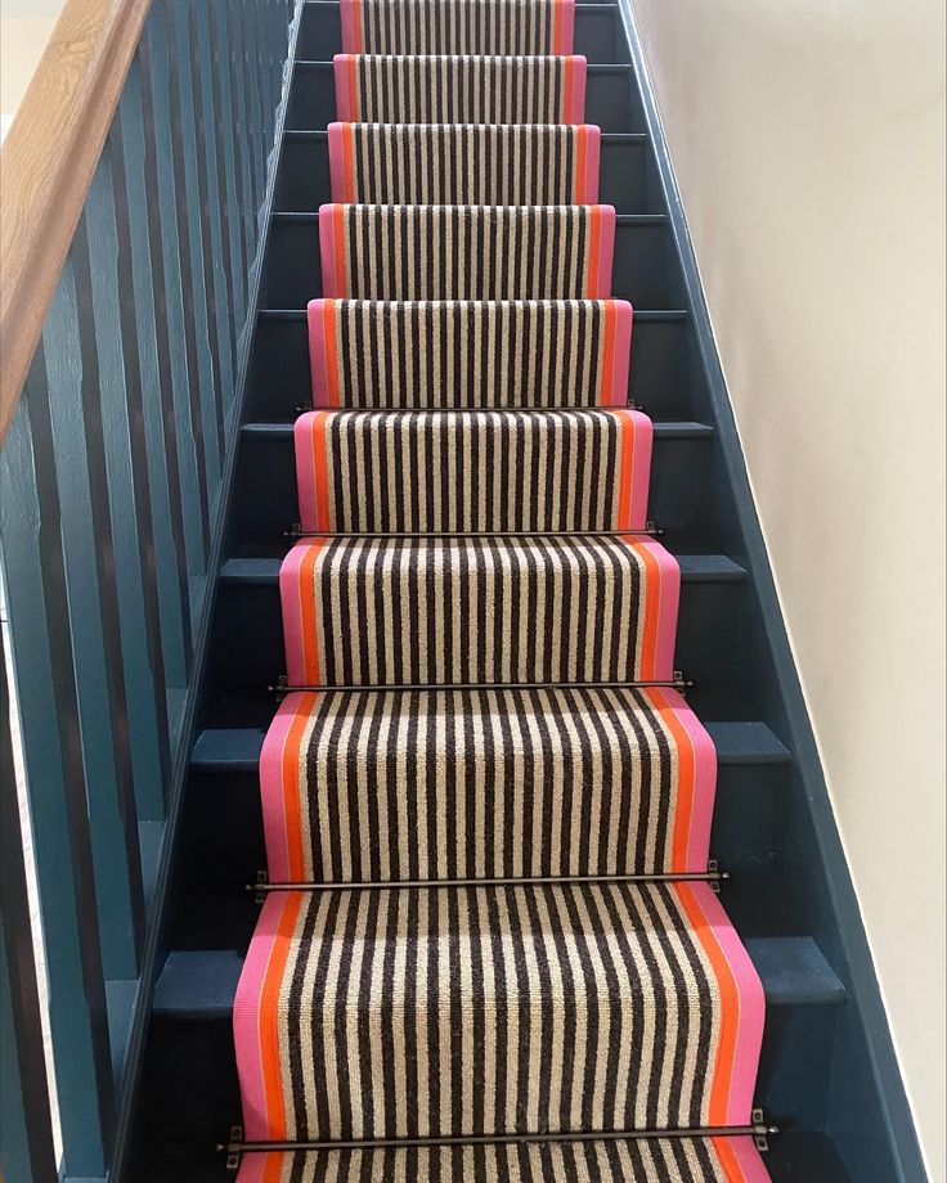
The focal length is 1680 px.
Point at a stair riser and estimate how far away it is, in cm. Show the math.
Location: (218, 1073)
Edge pixels: (156, 1078), (830, 1062)
Apparent size = √((830 - 156)² + (1078 - 1062)²) = 674 px
Real size ≈ 85.5 cm
Depth = focal length × real size / apparent size = 1680 × 85.5 / 674 = 213.1 cm
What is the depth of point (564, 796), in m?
2.319
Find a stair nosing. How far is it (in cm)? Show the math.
Location: (229, 971)
Edge pixels: (157, 986), (836, 976)
Apparent size = √((836 - 157)² + (986 - 976)²) = 679 px
Real size ≈ 86.0 cm
Depth = focal length × real size / apparent size = 1680 × 86.0 / 679 = 212.8 cm
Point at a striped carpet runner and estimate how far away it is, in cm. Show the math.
Location: (468, 354)
Edge pixels: (309, 354), (628, 351)
Apparent size = √((628 - 309)² + (354 - 351)²) = 319 px
Real size ≈ 55.8 cm
Depth = focal length × real size / apparent size = 1680 × 55.8 / 319 = 293.9 cm
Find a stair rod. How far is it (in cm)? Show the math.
Location: (517, 1141)
Edge pixels: (216, 1148), (776, 1129)
Apparent size = √((776 - 216)² + (1148 - 1129)²) = 560 px
Real size ≈ 70.6 cm
Depth = focal length × real size / apparent size = 1680 × 70.6 / 560 = 211.8 cm
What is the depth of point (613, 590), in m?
2.532
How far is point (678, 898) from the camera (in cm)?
230.9
